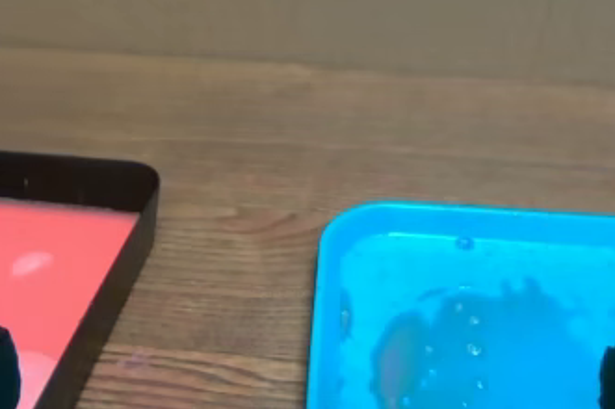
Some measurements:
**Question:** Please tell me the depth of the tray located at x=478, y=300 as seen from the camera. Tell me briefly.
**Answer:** Depth: 13.2 inches.

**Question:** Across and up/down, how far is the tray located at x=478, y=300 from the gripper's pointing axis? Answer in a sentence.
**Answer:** Move the gripper 3.6 inches right and 6.0 inches down.

